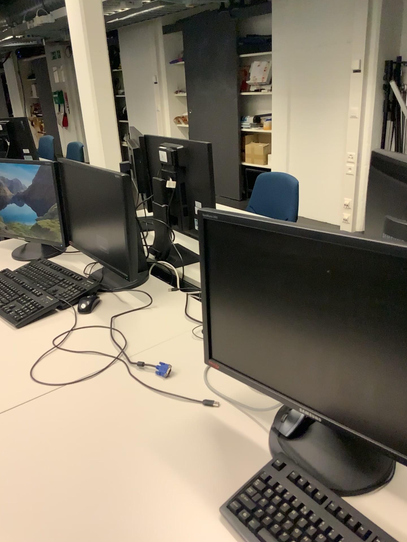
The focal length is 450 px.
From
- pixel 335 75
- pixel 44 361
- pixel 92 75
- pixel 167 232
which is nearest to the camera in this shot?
pixel 44 361

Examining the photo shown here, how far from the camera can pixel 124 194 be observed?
147 centimetres

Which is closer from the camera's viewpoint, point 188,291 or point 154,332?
point 154,332

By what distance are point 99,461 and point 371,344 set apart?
59 centimetres

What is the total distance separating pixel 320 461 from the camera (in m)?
0.87

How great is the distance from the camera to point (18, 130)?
377 cm

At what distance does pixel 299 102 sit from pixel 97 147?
2.22 m

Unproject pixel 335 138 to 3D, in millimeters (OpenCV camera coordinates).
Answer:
(1253, -1256, 4271)

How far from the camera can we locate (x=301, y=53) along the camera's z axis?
4.32 meters

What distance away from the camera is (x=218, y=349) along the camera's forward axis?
0.99 m

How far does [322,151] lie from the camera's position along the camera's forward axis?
4.44 m

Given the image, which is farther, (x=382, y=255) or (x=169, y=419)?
(x=169, y=419)

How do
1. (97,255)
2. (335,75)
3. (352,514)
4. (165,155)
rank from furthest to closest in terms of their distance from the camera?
(335,75) → (165,155) → (97,255) → (352,514)

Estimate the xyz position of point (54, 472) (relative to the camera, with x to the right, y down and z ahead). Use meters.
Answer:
(-0.30, 0.41, 0.91)

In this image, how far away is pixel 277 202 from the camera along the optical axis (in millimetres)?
2535

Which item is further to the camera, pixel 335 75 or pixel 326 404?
pixel 335 75

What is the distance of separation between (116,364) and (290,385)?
56cm

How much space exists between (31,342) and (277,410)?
79cm

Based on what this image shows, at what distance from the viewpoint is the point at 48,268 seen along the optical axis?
1.85 meters

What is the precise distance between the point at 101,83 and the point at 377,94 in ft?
7.75

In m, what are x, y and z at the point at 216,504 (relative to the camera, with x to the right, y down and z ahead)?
(0.02, 0.42, 0.82)

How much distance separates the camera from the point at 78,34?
3351 mm

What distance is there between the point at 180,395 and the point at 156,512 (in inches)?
12.9
